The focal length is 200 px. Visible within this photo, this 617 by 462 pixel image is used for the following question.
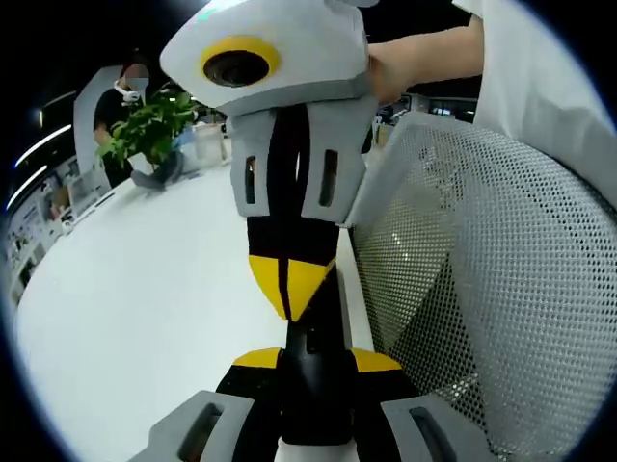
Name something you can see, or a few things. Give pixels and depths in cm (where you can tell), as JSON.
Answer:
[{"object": "slim black remote", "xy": [314, 342], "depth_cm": 11.1}, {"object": "potted plant", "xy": [149, 125]}, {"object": "large white round table", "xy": [145, 289]}, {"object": "person", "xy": [124, 87]}]

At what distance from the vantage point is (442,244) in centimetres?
14.4

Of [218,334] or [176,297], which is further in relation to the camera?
[176,297]

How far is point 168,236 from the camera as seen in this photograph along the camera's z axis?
0.791 feet

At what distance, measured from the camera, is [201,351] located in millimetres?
120

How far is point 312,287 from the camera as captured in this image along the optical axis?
11.0 centimetres

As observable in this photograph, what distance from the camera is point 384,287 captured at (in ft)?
0.601

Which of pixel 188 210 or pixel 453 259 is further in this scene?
pixel 188 210

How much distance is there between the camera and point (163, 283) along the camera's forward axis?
0.558 feet

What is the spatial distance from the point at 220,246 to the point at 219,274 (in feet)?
0.158

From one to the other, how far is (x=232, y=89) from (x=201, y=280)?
17.4cm

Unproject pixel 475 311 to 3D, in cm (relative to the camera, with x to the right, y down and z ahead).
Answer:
(10.8, 4.4, 10.7)

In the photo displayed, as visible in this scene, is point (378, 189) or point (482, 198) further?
point (378, 189)

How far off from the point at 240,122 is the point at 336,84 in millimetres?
57

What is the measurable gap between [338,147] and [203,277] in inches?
6.92

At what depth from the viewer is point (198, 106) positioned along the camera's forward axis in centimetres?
44.7

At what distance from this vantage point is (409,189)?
185 millimetres

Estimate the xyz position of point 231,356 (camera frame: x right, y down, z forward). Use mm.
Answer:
(-62, 76, 121)
